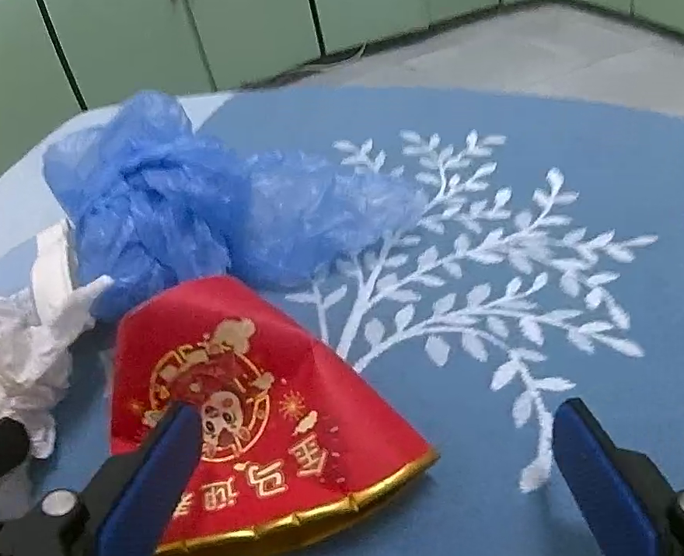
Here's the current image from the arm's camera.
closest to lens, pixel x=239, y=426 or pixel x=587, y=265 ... Pixel x=239, y=426
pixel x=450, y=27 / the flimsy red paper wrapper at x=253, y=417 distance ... 2095 mm
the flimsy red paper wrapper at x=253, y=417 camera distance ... 131 mm
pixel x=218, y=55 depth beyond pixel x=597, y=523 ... 1375 mm
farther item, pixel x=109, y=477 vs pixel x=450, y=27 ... Pixel x=450, y=27
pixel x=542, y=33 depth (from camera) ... 1650 mm
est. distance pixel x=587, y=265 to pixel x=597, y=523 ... 113 mm
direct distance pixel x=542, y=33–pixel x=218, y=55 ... 1278 mm
